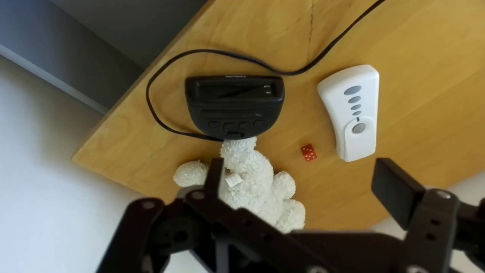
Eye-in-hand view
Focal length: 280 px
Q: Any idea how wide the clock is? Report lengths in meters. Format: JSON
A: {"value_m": 0.091}
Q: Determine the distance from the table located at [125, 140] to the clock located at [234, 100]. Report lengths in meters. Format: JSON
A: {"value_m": 0.155}
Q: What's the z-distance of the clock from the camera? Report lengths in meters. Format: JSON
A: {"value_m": 0.263}
